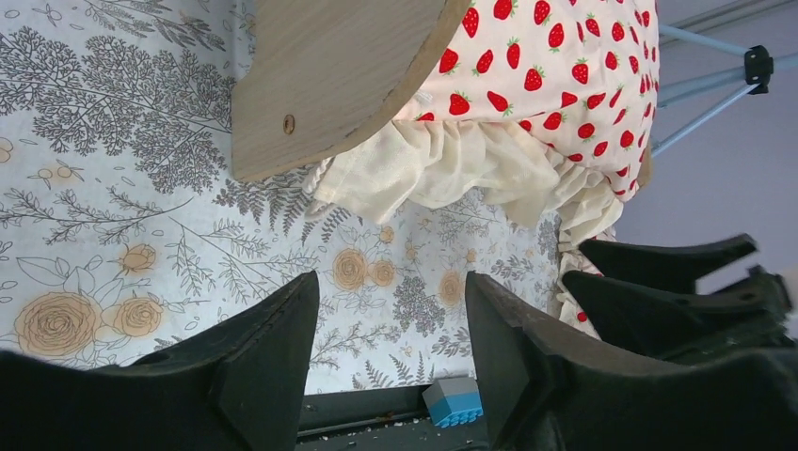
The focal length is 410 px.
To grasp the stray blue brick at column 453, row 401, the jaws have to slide right.
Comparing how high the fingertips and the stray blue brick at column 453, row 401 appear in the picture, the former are higher.
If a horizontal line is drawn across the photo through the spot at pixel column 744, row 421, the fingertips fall above it.
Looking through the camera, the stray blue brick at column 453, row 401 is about 44.2 centimeters away.
